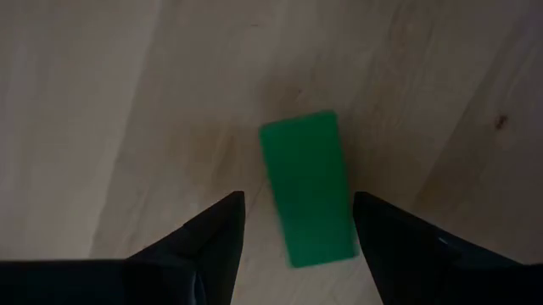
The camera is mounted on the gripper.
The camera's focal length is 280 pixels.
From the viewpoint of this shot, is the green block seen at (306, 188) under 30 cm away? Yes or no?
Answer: yes
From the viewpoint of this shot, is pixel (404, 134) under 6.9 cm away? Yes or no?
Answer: no
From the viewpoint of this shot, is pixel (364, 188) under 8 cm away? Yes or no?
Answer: no
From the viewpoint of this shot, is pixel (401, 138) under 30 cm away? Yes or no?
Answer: yes
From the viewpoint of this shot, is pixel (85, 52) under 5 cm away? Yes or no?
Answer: no
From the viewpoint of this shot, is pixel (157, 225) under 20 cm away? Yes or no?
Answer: yes
